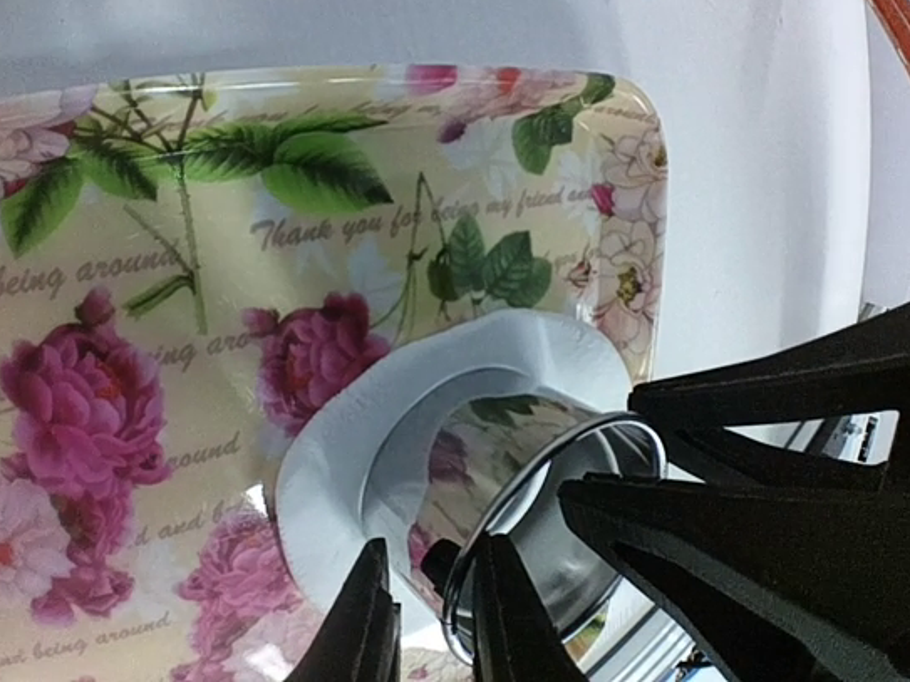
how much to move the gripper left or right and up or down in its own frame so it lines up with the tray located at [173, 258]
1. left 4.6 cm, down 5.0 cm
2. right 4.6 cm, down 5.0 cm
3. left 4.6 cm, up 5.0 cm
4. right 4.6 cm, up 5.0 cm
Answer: 3.
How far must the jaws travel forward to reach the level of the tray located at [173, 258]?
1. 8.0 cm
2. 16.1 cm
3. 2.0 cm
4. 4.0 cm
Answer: 3.
